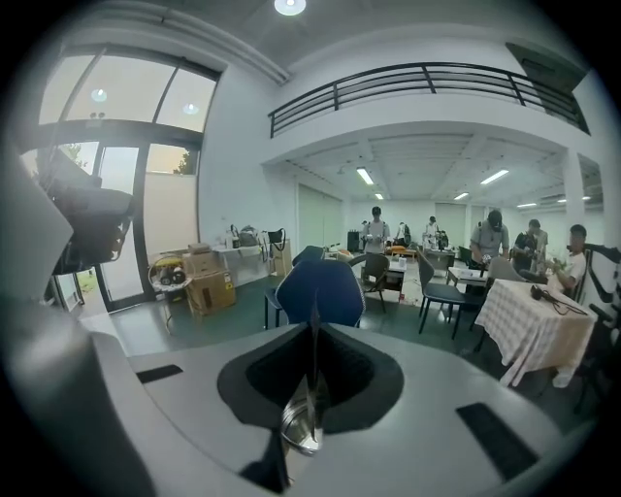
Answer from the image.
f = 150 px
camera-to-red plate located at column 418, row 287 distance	can't see any red plate
